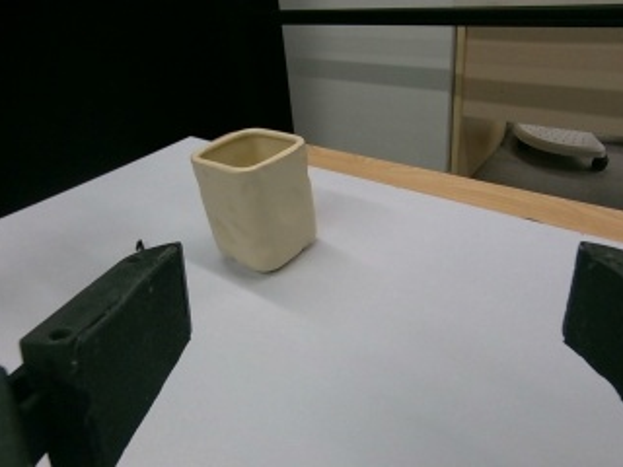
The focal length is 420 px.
Q1. I need to know which of the spot at [236, 45] and the spot at [310, 271] is farther from the camera. Answer in a sentence.
A1. The spot at [236, 45], it's more distant.

Q2. Quick check: how far is the spot at [618, 335] from the spot at [289, 61] (meters)? Tell me briefly.
A2. About 1.813 m apart.

Q3. At what distance from the camera does the spot at [618, 335] appear (meters)? Tell me briefly.
A3. 0.076 m.

Q4. how far apart the spot at [236, 45] and the spot at [0, 234]
[meters] Tell me briefly.
A4. ~1.126 m

Q5. The spot at [98, 368] closer than 0.14 m to the lens? Yes or no?
A5. yes

Q6. how far is it the spot at [98, 368] to the spot at [246, 419]
[meters] Tell me briefly.
A6. Somewhere around 0.228 m.

Q7. checking depth order, the spot at [0, 234] or the spot at [246, 419] nearer the camera? Answer in a sentence.
A7. Pretty sure it's the spot at [246, 419].

